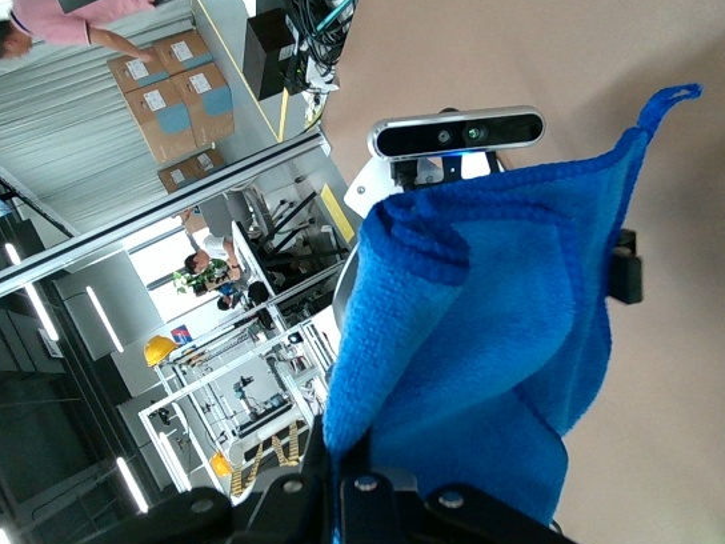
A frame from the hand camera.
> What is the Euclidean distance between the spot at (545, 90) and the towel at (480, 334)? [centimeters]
Somewhere around 52 centimeters.
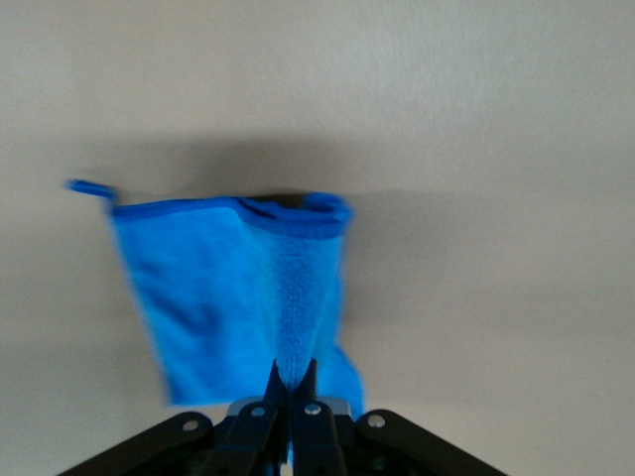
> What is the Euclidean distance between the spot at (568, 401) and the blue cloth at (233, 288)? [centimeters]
Somewhere around 25 centimeters.
